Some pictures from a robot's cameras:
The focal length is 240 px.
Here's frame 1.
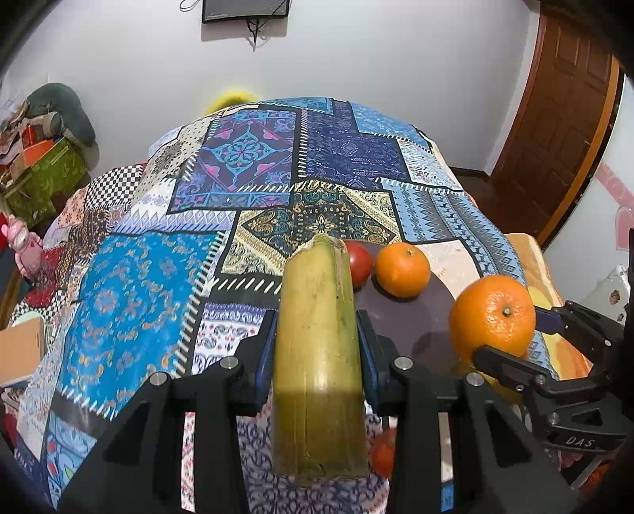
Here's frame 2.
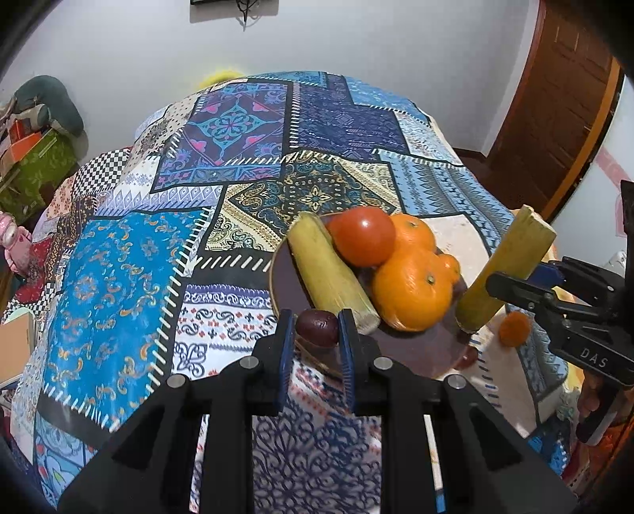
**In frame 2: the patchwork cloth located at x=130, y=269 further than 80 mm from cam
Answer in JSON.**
{"answer": true}

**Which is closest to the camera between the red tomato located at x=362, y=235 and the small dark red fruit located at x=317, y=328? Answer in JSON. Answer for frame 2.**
{"answer": "small dark red fruit"}

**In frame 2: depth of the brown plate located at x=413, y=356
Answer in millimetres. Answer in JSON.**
{"answer_mm": 170}

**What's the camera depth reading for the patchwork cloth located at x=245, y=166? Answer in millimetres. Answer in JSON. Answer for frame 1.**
{"answer_mm": 380}

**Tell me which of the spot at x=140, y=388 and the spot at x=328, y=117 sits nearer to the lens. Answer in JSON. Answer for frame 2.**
{"answer": "spot at x=140, y=388"}

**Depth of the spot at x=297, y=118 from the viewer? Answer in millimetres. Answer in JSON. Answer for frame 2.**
{"answer_mm": 352}

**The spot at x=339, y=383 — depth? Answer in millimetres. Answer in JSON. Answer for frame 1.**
{"answer_mm": 80}

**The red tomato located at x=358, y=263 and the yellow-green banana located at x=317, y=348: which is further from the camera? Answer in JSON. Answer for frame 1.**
{"answer": "red tomato"}

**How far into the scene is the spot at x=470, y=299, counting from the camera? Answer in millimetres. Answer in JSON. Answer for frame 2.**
{"answer_mm": 163}

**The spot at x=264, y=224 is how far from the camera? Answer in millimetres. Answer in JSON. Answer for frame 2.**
{"answer_mm": 244}

